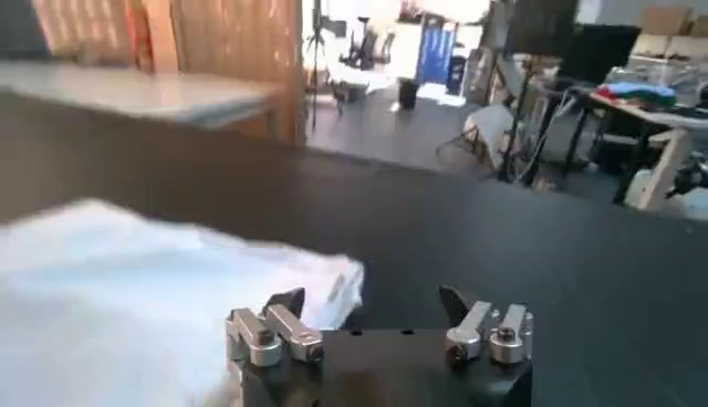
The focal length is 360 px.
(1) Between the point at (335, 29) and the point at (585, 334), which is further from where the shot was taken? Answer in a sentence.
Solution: The point at (335, 29) is the more distant one.
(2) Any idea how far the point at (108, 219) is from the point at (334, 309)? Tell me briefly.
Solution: Somewhere around 22.4 cm.
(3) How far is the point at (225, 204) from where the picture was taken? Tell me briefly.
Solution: About 42.8 cm from the camera.
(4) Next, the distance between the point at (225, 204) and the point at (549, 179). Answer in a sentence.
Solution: I'd say 320.7 cm.
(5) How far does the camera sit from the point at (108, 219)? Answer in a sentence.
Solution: Its depth is about 31.7 cm.
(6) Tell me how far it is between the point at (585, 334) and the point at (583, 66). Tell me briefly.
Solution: Just about 351.3 cm.
